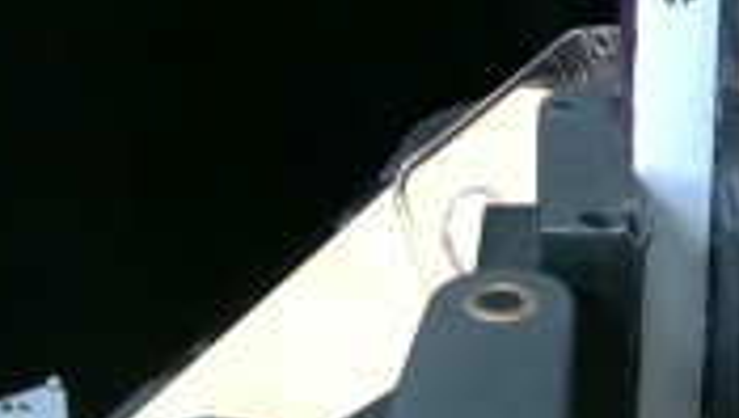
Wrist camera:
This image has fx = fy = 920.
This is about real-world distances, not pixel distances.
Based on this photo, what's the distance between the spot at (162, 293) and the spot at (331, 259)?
Close to 0.99 m.
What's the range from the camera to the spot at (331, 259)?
Its depth is about 0.72 m.
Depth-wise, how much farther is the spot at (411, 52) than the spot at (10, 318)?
That's about 0.33 m.
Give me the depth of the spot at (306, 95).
I'd estimate 1.75 m.
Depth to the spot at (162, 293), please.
About 1.65 m from the camera.
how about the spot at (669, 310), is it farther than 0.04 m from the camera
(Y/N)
Y
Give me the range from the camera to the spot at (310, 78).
Estimated at 1.75 m.
